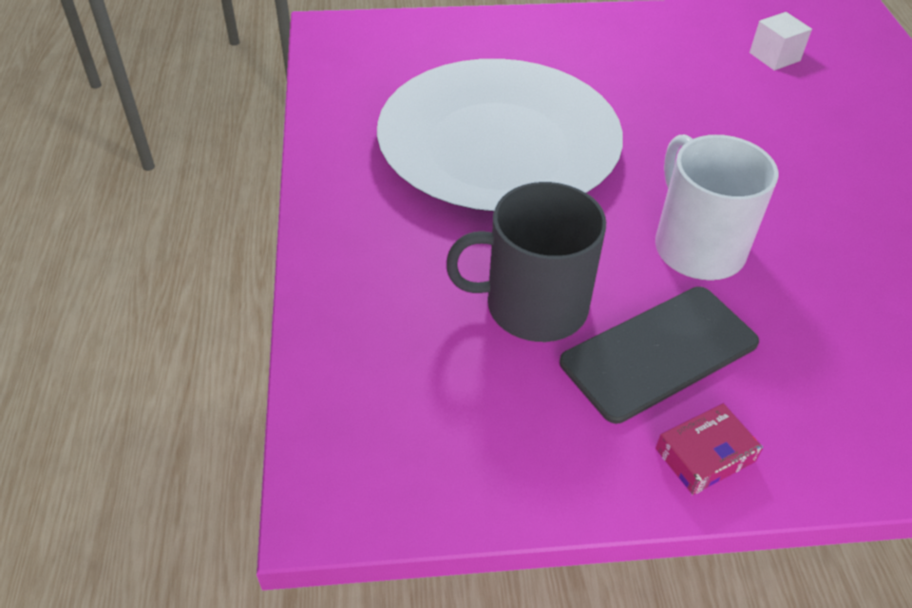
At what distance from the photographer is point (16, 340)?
1.655 m

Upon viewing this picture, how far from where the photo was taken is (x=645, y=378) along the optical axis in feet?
2.245

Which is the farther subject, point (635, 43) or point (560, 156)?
point (635, 43)

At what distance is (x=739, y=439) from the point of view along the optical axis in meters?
0.633

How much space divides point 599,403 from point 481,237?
15.9 cm

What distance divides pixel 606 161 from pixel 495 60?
7.75 inches

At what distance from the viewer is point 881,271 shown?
30.69 inches

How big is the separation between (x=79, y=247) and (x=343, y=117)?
1.136 m

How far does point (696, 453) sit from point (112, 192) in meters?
1.660

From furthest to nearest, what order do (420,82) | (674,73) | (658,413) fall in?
1. (674,73)
2. (420,82)
3. (658,413)

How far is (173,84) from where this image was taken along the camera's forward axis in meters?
2.218

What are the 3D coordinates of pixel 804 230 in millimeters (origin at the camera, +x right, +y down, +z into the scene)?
(328, -69, 813)

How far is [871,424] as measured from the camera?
670 millimetres

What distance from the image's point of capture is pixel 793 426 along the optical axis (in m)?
0.667

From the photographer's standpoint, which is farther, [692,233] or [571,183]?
[571,183]

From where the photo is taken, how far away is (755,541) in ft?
2.025

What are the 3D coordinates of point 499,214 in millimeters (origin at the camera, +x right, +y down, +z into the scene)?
(34, -71, 688)
